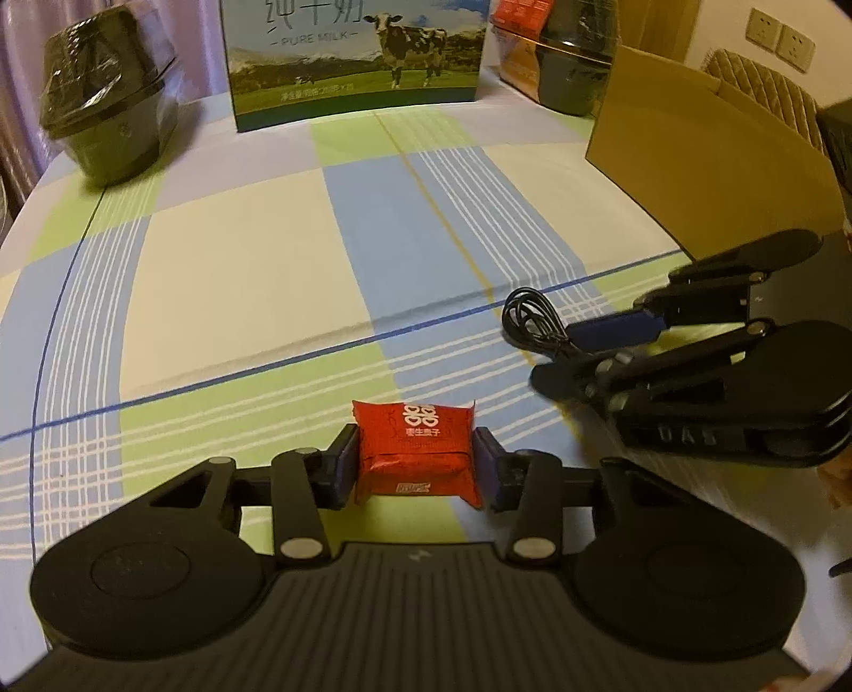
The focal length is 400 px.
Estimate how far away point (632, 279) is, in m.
0.25
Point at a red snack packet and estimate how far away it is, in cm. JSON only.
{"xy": [413, 447], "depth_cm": 14.1}
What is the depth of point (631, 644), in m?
0.04
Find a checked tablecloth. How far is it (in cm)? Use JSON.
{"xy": [240, 277], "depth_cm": 22.3}
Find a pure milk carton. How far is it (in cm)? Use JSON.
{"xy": [357, 59], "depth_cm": 32.3}
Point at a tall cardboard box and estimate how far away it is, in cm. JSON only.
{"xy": [692, 160], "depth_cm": 23.4}
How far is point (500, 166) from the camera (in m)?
0.32
